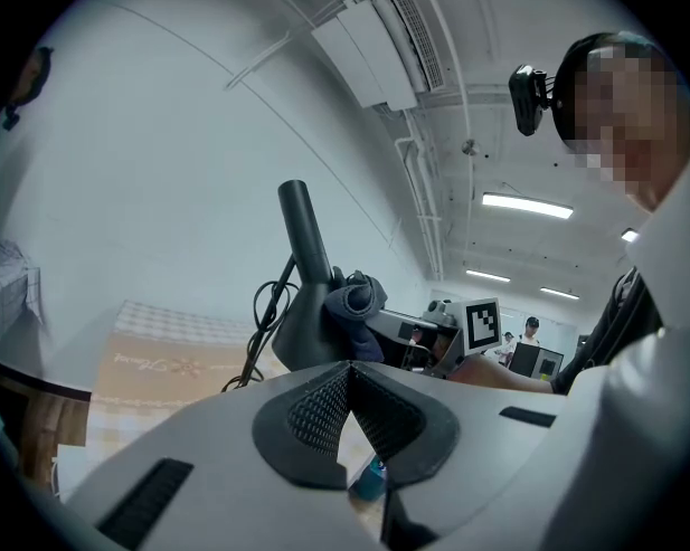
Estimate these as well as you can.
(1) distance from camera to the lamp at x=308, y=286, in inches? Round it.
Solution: 8
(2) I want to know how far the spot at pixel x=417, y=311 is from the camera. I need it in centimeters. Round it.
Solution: 489
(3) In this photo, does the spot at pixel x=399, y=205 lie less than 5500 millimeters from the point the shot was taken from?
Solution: yes
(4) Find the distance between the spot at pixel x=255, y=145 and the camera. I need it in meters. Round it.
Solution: 0.86
